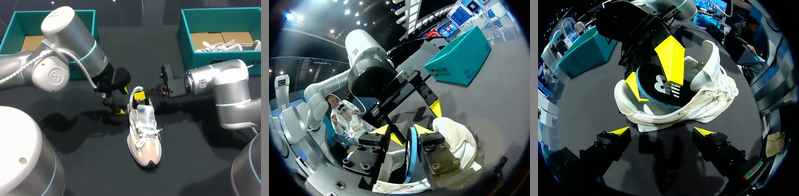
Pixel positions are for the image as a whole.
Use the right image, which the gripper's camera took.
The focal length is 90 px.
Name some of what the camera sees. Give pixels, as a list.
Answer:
- white logo (660, 86)

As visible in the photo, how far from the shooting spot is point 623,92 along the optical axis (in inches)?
3.69

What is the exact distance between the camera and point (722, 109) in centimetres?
16.2

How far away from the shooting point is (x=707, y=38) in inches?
15.57

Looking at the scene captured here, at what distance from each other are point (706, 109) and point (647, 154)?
6.11 inches

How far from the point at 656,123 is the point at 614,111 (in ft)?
0.467

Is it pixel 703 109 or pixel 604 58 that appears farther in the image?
pixel 604 58

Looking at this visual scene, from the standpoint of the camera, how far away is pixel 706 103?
126 millimetres

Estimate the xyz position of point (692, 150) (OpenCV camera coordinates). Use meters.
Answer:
(0.060, 0.120, 0.164)

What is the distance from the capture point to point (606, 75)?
9.81 inches

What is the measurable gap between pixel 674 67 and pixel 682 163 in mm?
194

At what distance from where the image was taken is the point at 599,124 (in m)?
0.178

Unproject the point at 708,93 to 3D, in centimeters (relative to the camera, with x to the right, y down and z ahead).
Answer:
(5.6, -0.7, 10.5)

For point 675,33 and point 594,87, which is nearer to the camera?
point 594,87

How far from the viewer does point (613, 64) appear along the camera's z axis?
0.271 m

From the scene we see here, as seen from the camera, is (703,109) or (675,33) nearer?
(703,109)

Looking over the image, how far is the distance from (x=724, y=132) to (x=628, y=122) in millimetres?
249

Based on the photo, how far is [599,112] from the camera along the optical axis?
0.192 metres
